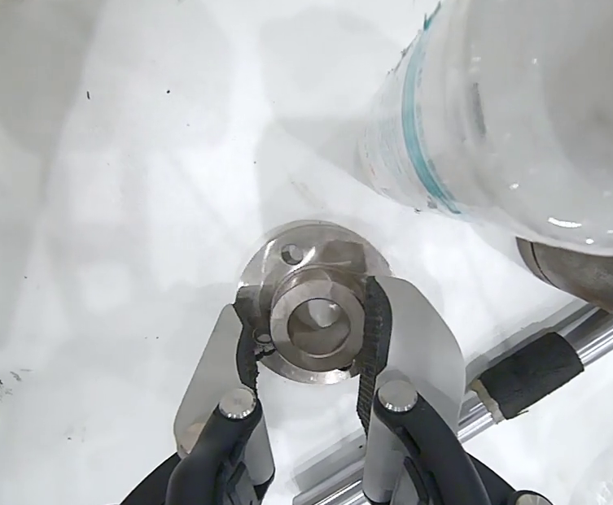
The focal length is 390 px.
distance from camera to the spot at pixel (280, 441)? Answer in inches. No need to be exact.
6
distance from camera to the spot at pixel (151, 228)? Answer in inches. No need to be exact.
5
distance from camera to the spot at pixel (151, 6)? Answer in inches. No need to be exact.
5
distance from camera to the spot at pixel (220, 158)? Answer in inches. No need to be exact.
5
distance from camera to the spot at pixel (195, 45)? Answer in inches. No need to be exact.
5
distance from camera to the spot at pixel (74, 353)? Answer in inches. No need to be exact.
6
How far back from the lens is the spot at pixel (231, 140)? Answer in inches. No need to be exact.
5
For the log: distance between the spot at pixel (74, 353) and the spot at pixel (151, 6)? Answer in inches. No need to be exact.
5
